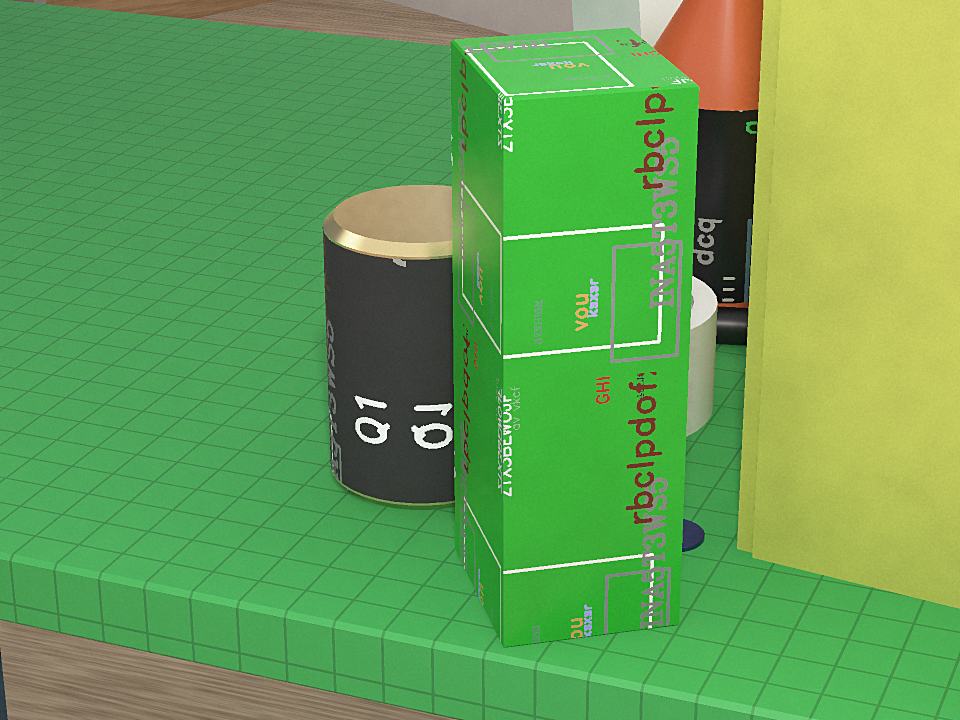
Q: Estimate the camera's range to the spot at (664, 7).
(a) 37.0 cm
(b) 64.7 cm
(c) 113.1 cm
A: c
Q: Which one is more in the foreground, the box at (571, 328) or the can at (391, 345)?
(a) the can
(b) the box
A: b
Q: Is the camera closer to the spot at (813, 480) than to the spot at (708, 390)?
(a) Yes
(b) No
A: a
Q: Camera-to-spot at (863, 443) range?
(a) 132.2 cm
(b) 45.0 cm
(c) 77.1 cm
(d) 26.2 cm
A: c
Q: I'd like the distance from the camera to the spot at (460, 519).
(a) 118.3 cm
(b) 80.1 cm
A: b
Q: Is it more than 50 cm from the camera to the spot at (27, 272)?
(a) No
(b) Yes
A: b
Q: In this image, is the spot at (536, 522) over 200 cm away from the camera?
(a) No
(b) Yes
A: a
